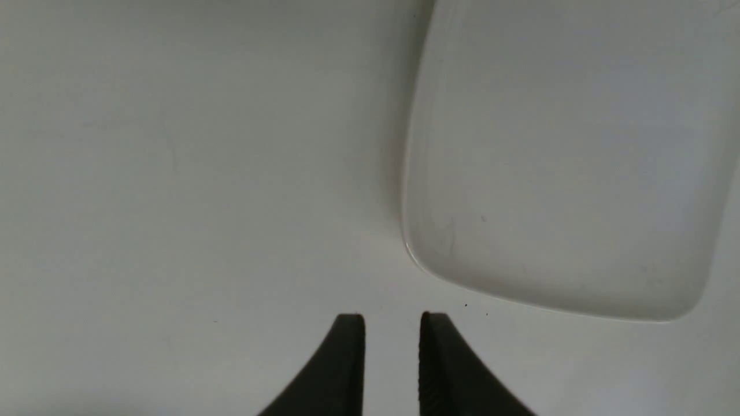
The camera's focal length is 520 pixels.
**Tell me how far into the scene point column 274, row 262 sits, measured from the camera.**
0.254 metres

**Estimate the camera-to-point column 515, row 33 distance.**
0.275 metres

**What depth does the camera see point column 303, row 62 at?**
0.244 metres

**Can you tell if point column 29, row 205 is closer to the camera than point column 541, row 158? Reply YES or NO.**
YES

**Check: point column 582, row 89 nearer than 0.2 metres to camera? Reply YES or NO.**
NO

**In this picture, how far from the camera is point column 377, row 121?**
0.263 metres

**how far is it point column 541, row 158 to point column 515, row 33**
0.069 metres

